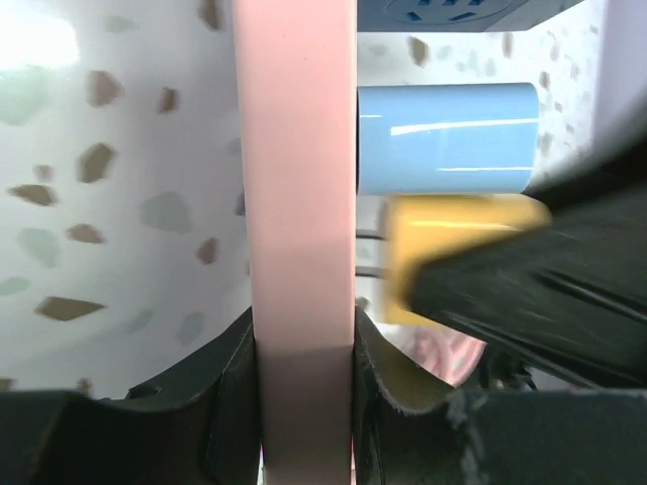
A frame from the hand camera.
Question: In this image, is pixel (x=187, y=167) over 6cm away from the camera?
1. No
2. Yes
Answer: 2. Yes

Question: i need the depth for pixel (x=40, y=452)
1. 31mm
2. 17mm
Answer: 1. 31mm

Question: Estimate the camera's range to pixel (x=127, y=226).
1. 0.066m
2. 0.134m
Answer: 2. 0.134m

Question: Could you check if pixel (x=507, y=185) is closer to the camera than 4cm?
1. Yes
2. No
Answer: 2. No

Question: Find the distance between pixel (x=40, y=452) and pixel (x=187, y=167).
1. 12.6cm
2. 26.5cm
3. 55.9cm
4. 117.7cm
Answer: 1. 12.6cm

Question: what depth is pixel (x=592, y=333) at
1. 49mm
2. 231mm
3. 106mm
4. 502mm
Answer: 3. 106mm

